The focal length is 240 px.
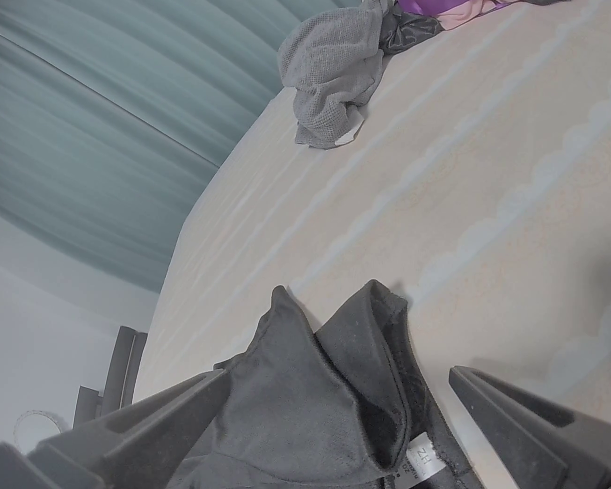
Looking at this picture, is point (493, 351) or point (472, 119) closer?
point (493, 351)

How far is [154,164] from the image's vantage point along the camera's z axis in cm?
147.4

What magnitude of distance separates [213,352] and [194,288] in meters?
0.250

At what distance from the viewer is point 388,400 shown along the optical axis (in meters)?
0.103

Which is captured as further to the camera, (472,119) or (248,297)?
(248,297)

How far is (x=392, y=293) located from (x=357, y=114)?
0.231 meters

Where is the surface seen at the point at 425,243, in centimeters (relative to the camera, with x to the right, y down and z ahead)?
(7.3, -0.1, 13.7)

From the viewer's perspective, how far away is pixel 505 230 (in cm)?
10.1

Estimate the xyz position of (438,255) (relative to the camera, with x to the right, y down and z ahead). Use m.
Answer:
(0.076, 0.006, 0.127)

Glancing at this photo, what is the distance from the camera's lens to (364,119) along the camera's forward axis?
0.265m

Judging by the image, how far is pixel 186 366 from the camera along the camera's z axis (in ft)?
1.217

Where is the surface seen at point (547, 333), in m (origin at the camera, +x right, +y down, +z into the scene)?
(0.100, 0.037, 0.068)

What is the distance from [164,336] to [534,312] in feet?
2.474

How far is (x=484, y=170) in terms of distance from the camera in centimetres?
12.2

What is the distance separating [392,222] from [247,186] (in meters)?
0.424

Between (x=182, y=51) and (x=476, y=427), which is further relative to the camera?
(x=182, y=51)

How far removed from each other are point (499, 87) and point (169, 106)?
162.9cm

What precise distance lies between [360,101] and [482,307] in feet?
0.942

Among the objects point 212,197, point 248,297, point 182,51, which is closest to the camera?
point 248,297

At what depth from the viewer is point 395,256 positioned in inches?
5.95

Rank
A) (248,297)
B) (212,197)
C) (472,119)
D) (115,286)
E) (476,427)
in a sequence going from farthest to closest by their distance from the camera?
1. (115,286)
2. (212,197)
3. (248,297)
4. (472,119)
5. (476,427)

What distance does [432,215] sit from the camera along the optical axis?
0.141 meters

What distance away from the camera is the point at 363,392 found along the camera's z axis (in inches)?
4.48
